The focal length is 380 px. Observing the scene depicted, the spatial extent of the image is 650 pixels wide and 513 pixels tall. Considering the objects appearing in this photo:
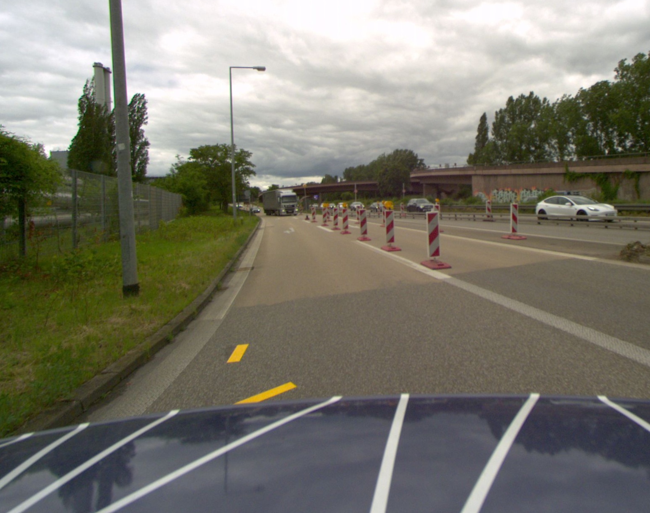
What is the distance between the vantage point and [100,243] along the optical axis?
15.0m

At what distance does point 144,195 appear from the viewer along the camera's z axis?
21.4 meters

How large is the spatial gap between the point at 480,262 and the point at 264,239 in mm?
12428

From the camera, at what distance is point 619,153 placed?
4586 centimetres

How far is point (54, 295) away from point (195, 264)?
3.10 meters

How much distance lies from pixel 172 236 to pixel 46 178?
10150mm

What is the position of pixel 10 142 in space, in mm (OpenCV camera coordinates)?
(-5884, -2293, 8648)

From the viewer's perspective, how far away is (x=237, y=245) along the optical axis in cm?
1555

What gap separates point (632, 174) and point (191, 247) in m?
33.6

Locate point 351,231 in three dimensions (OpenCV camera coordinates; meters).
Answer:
(1.64, -1.40, 21.45)

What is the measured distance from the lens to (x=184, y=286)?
8106mm

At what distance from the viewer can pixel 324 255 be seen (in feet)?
42.1

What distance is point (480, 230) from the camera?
1973 centimetres

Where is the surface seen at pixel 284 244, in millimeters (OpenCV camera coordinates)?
(-1509, -556, 17120)

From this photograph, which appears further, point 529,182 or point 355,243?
point 529,182

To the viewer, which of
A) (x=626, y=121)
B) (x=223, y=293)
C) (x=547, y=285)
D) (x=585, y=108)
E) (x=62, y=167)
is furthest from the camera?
(x=585, y=108)

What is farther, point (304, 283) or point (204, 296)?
point (304, 283)

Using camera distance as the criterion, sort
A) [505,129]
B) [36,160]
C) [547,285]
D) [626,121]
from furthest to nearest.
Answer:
[505,129] → [626,121] → [36,160] → [547,285]

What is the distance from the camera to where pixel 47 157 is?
406 inches

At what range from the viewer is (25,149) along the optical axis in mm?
8817

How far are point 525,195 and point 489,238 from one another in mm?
32715

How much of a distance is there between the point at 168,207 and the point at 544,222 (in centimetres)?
3301

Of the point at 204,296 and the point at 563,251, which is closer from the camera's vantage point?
the point at 204,296
